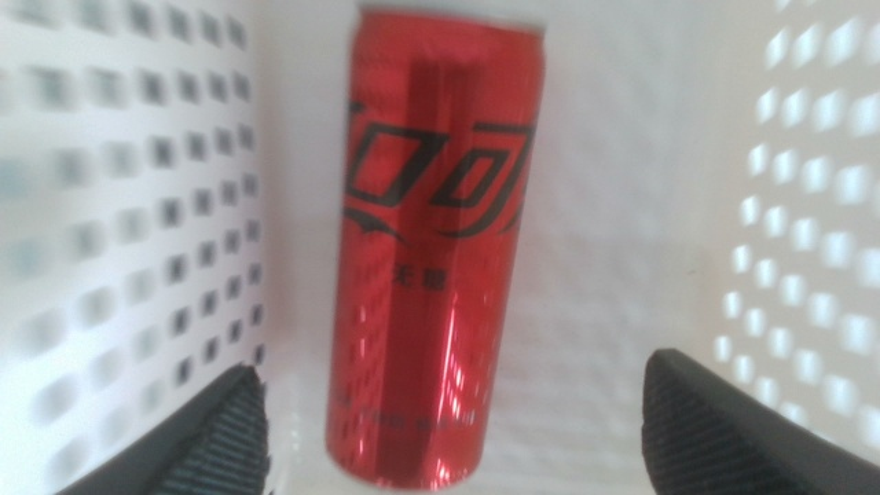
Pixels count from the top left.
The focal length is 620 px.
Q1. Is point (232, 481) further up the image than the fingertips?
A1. No.

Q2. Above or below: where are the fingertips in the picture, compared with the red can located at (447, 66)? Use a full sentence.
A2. In the picture, the fingertips are below the red can located at (447, 66).

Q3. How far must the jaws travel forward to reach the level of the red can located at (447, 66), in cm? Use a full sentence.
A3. In the pointing direction, the distance still to close between the jaws and the red can located at (447, 66) is 6.9 cm.

